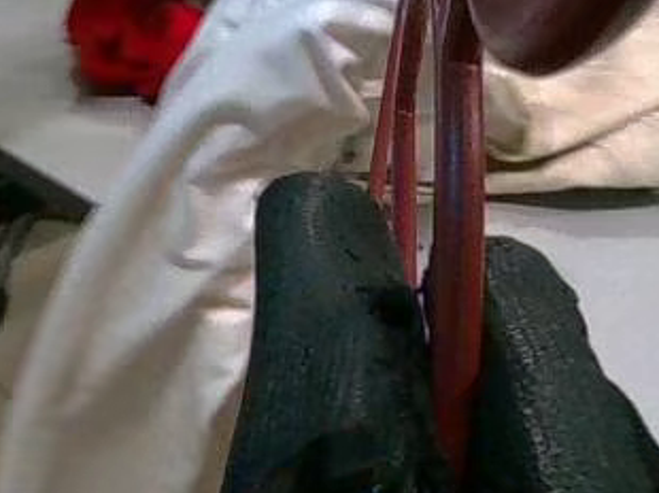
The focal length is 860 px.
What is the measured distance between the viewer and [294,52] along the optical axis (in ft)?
0.842

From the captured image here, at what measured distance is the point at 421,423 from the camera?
0.205 feet

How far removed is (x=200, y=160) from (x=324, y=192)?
194mm

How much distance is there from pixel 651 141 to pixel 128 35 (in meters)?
0.287

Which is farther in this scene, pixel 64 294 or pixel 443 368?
pixel 64 294

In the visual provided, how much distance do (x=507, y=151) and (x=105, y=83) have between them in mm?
233

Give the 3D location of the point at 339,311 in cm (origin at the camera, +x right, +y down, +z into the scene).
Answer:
(0.1, 0.5, 6.8)

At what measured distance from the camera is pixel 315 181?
8.2 centimetres

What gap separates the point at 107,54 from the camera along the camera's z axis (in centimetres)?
48.8

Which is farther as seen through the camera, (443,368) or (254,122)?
(254,122)

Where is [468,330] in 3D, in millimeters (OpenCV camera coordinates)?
(11, 7, 70)

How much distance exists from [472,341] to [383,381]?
1.1 cm

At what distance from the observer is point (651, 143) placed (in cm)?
39.6

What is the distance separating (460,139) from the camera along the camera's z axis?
73mm

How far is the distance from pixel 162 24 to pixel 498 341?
0.444m

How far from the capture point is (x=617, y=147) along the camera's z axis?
397mm

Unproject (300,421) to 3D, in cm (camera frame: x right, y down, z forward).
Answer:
(-0.2, 1.2, 6.1)

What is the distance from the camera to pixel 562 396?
0.212 feet

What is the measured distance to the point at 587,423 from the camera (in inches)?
2.49

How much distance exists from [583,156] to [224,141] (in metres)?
0.205
